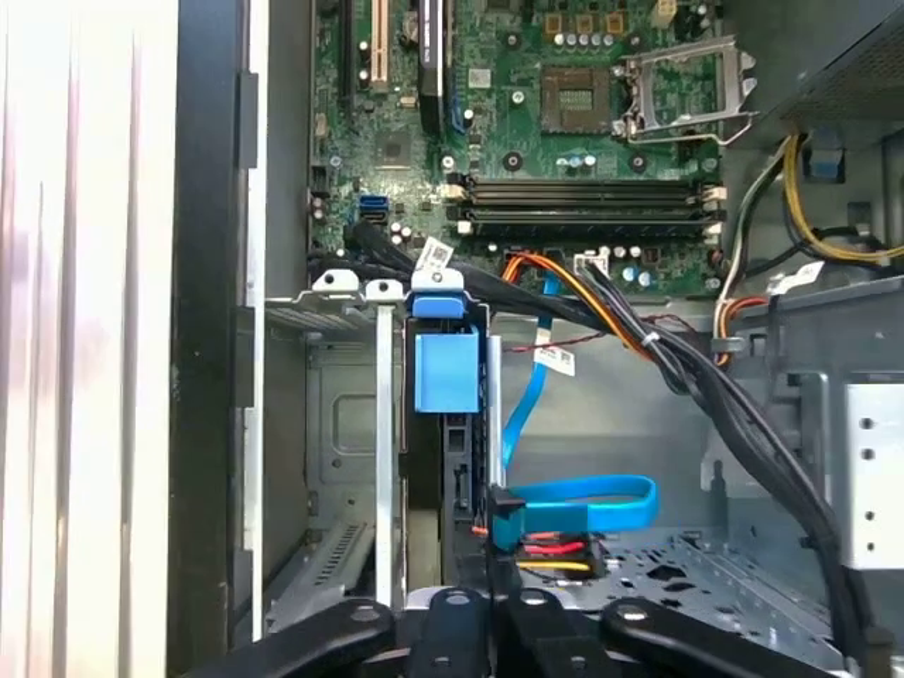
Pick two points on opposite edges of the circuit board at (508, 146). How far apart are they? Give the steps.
Physical size ≈ 24.2 cm
Endpoints: (313, 144), (717, 149)
Size in pixels = √((717 - 313)² + (149 - 144)²) = 404 px
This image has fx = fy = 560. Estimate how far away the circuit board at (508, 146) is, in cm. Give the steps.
Depth = focal length × physical size / size in pixels = 560 × 24.2 / 404 = 33.5 cm
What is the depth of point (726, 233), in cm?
33.7
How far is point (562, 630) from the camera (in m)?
0.108
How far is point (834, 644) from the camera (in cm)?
19.9
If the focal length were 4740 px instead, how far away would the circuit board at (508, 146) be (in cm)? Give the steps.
Depth = focal length × physical size / size in pixels = 4740 × 24.2 / 404 = 283.9 cm
